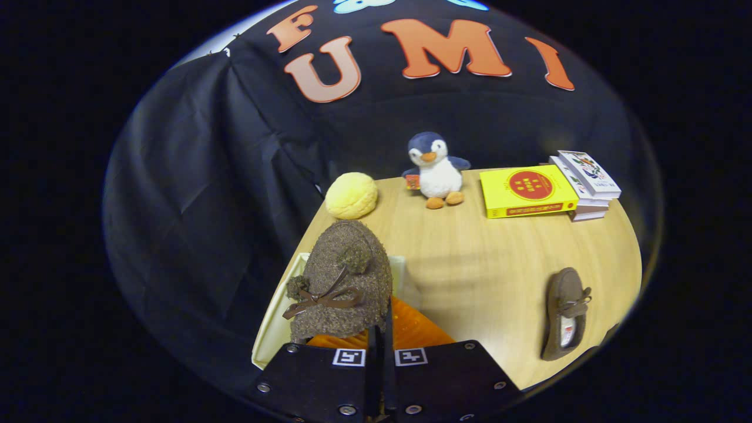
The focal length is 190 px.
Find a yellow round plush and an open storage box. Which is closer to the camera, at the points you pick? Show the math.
Yellow round plush: at (351, 195), depth ≈ 53.2 cm
Open storage box: at (270, 329), depth ≈ 23.3 cm
Compare the depths: 23.3 < 53.2
Answer: open storage box
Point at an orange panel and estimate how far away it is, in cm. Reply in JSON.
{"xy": [414, 329], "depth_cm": 9.0}
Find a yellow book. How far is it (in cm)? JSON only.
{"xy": [527, 190], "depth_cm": 39.0}
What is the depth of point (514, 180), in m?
0.435
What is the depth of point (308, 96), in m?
0.596
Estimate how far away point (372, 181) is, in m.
0.574
